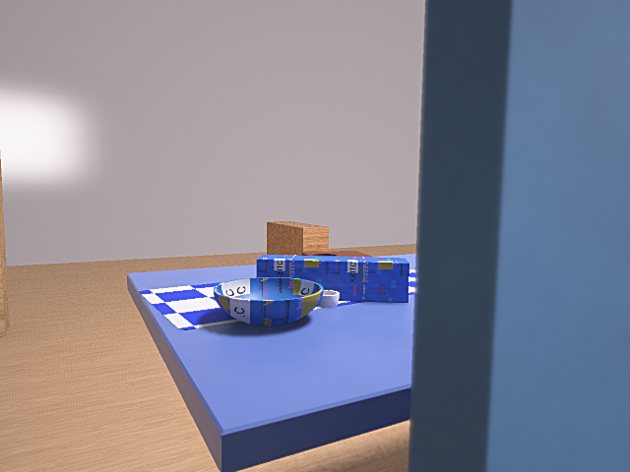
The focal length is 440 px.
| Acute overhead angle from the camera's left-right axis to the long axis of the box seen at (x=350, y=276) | 4° |
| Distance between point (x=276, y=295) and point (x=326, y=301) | 6.3 cm |
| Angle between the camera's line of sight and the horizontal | 6° |
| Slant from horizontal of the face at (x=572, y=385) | 90° |
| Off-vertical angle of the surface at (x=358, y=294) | 0° |
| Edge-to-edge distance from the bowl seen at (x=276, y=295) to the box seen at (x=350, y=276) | 2.5 cm |
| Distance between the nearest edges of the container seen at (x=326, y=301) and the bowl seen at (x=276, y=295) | 1.8 cm |
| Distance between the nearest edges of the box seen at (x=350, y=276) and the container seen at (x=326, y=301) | 0.6 cm |
